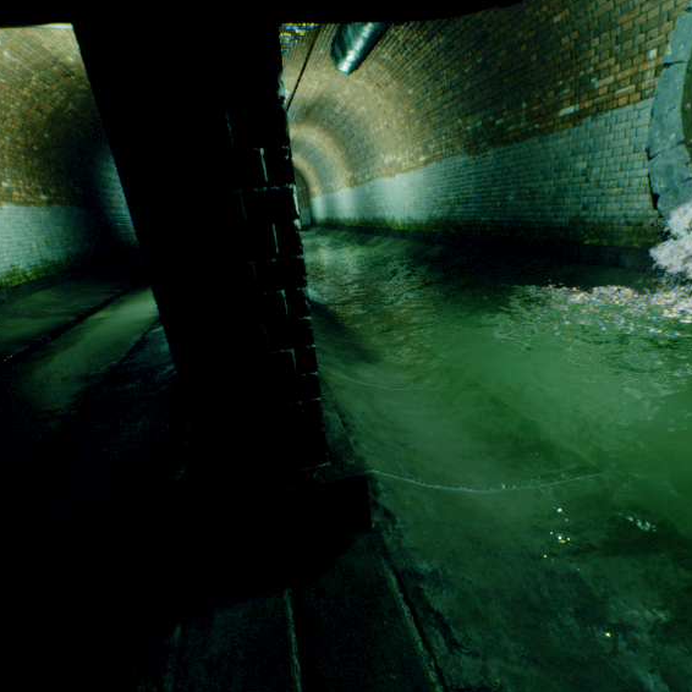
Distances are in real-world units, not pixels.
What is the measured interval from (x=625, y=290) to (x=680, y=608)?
4.32 m

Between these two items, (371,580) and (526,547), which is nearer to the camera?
(371,580)

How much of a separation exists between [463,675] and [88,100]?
45.0 ft

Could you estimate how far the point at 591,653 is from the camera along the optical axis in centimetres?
113

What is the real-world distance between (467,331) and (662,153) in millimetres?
2717

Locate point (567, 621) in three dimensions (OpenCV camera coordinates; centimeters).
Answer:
(72, 89, 122)

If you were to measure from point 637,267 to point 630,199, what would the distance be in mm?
861

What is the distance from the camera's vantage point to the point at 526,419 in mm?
2598

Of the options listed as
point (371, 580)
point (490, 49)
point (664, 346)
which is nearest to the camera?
point (371, 580)

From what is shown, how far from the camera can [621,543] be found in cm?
160

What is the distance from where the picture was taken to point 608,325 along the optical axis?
4125 mm

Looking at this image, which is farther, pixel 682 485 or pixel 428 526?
pixel 682 485

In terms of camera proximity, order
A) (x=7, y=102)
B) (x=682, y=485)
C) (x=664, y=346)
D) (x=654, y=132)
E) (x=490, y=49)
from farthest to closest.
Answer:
(x=7, y=102)
(x=490, y=49)
(x=654, y=132)
(x=664, y=346)
(x=682, y=485)

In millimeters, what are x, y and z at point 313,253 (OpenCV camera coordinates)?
(-1246, -3557, 15411)

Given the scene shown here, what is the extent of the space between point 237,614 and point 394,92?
455 inches

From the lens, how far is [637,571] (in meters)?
1.47

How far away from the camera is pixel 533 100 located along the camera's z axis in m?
6.29

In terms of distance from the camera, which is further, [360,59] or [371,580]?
[360,59]

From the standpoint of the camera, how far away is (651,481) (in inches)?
83.7

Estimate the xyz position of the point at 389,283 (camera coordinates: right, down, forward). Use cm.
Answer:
(92, -130, 825)

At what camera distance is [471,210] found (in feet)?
28.1

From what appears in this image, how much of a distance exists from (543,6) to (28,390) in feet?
26.5

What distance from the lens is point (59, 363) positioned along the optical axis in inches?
204
